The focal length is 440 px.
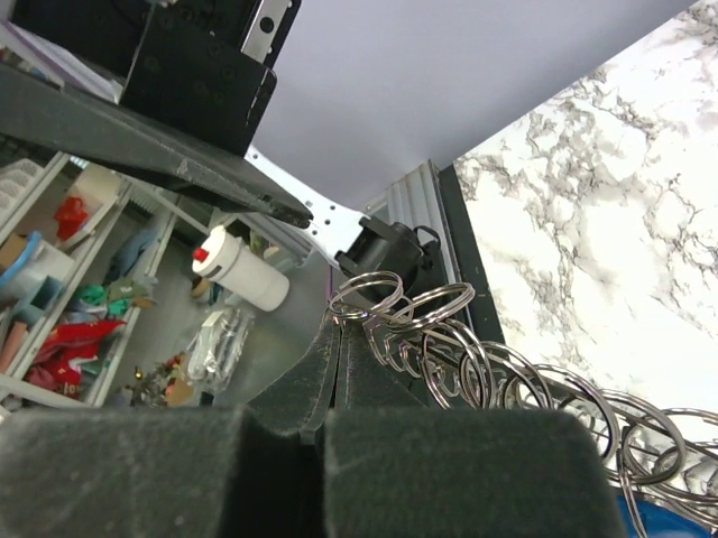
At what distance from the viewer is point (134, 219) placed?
2732 mm

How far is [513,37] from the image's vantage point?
605 millimetres

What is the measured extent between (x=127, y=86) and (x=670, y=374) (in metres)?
0.416

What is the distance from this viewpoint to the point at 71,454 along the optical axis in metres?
0.032

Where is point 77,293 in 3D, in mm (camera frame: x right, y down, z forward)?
(-1352, 103, 2076)

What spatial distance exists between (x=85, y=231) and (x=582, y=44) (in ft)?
7.418

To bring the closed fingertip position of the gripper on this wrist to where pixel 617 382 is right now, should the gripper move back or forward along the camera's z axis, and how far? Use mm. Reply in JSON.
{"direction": "forward", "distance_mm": 226}

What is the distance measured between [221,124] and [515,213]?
460 millimetres

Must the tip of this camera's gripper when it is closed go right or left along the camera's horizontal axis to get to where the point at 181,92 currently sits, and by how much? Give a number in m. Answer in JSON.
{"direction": "left", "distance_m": 0.062}

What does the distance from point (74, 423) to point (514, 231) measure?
0.557 meters

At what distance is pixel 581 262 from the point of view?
461mm

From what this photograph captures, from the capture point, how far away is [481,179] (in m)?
0.640

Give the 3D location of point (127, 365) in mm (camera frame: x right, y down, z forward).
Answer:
(-1178, 475, 2194)

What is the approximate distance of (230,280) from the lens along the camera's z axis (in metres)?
0.760

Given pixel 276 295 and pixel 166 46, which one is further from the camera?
pixel 276 295

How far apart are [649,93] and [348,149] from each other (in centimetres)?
42.3

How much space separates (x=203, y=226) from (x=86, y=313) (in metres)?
0.886

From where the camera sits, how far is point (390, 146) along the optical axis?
0.731 meters

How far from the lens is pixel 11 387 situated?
4.996 feet

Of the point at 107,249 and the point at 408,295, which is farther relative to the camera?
the point at 107,249

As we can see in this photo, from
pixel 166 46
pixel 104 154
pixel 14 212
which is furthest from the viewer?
pixel 14 212

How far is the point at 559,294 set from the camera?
18.04 inches

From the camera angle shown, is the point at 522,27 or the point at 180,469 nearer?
the point at 180,469

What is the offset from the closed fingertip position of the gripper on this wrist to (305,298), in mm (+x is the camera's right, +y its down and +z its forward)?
(-93, 29, 631)

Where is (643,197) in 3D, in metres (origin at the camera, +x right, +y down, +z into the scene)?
(0.292, -0.076, 0.452)

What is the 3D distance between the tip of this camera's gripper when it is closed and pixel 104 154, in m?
0.092

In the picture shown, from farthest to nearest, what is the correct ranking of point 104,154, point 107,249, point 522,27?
point 107,249 → point 522,27 → point 104,154
